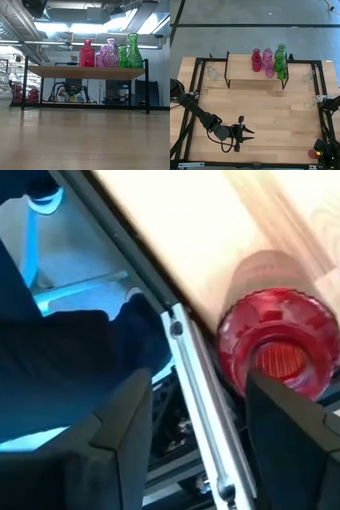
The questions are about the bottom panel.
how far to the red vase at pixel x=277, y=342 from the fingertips 0.039 m
